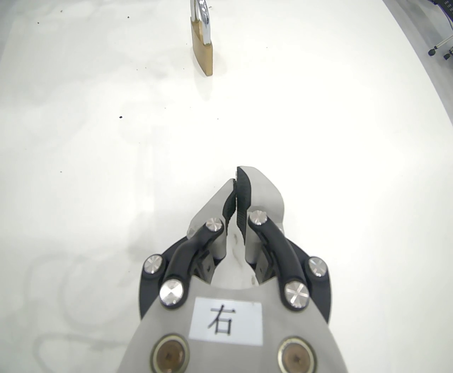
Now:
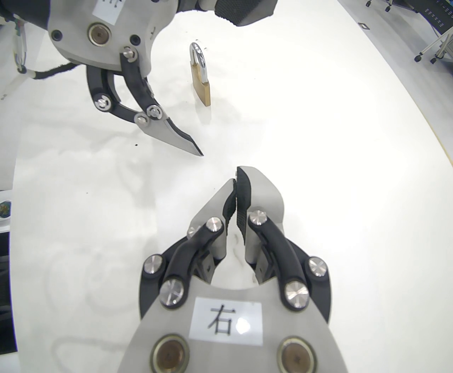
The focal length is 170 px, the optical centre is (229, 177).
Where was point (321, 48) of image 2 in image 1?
[344, 21]
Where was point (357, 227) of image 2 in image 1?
[367, 228]
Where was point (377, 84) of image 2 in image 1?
[401, 70]
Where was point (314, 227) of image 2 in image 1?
[321, 226]
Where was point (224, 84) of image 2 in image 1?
[231, 52]
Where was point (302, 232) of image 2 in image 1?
[307, 231]
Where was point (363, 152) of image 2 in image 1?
[382, 144]
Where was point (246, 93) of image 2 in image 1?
[256, 64]
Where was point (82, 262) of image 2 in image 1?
[57, 251]
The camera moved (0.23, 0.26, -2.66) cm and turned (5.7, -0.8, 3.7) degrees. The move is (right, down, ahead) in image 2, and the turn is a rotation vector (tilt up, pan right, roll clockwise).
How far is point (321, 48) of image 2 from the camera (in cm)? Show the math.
Same point in image 1: (344, 21)
Lens distortion: too large to triangulate
Depth ≈ 28.5 cm
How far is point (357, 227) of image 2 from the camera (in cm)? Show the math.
Same point in image 1: (367, 228)
Lens distortion: too large to triangulate
Depth ≈ 18.6 cm
